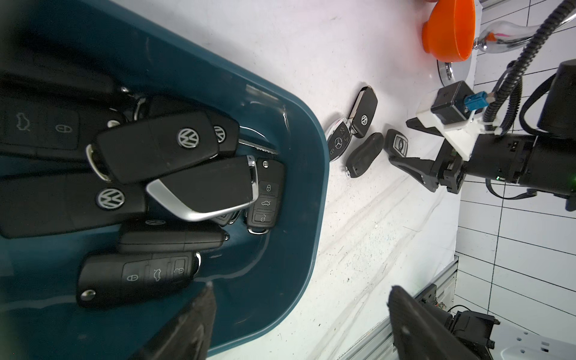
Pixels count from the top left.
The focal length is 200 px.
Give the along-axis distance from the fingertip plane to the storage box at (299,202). 0.106 m
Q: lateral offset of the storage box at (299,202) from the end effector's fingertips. right: 0.002 m
